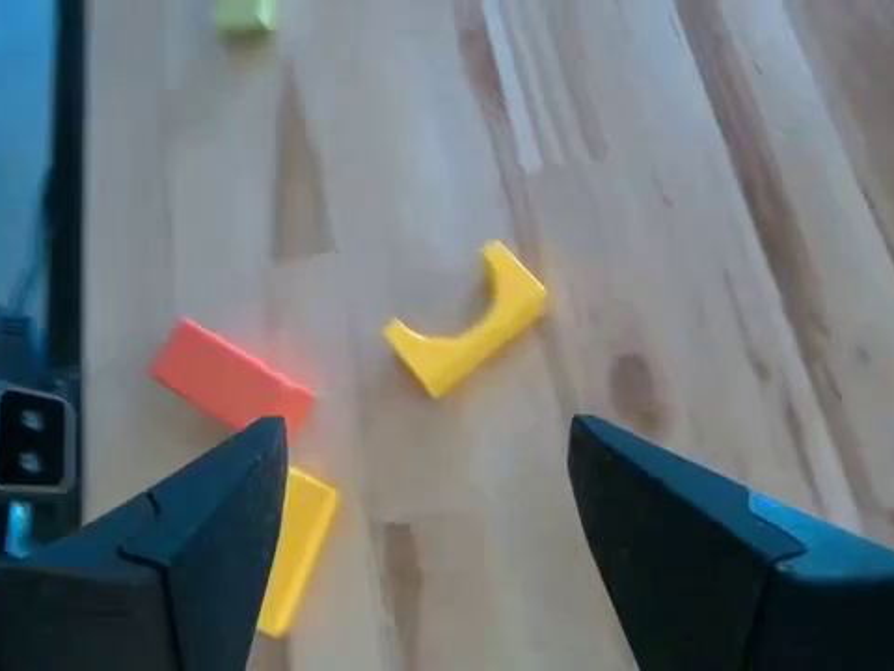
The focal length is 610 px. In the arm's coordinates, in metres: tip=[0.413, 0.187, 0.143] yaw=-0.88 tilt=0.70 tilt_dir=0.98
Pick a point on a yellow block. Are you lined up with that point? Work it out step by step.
Yellow block: pixel (310, 504)
Where the gripper would land, going straight down: (488, 489)
Offset right in the image ≈ -0.069 m
Offset up in the image ≈ -0.007 m
Image right, in the arm's axes = (cos(yaw), sin(yaw)) = (cos(-0.88), sin(-0.88)) = (0.637, -0.771)
Image up, in the arm's axes = (-sin(yaw), cos(yaw)) = (0.771, 0.637)
Move = offset right · image right + offset up · image up = -0.069 · (0.637, -0.771) + (-0.007) · (0.771, 0.637) = (-0.049, 0.049) m
Goal = tip + move = (0.413, 0.187) + (-0.049, 0.049) = (0.364, 0.236) m
Length of the move = √((-0.049)² + 0.049²) = 0.069 m
Lined up (within 0.02 m)? 0.069 ≥ 0.02, so no
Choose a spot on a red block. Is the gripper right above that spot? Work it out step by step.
Red block: pixel (205, 369)
Where the gripper would land, going straight down: (488, 489)
Offset right in the image ≈ -0.110 m
Offset up in the image ≈ 0.046 m
Image right, in the arm's axes = (cos(yaw), sin(yaw)) = (cos(-0.88), sin(-0.88)) = (0.637, -0.771)
Image up, in the arm's axes = (-sin(yaw), cos(yaw)) = (0.771, 0.637)
Move = offset right · image right + offset up · image up = -0.110 · (0.637, -0.771) + 0.046 · (0.771, 0.637) = (-0.035, 0.114) m
Goal = tip + move = (0.413, 0.187) + (-0.035, 0.114) = (0.378, 0.301) m
Length of the move = √((-0.035)² + 0.114²) = 0.119 m
Lined up (within 0.02 m)? 0.119 ≥ 0.02, so no
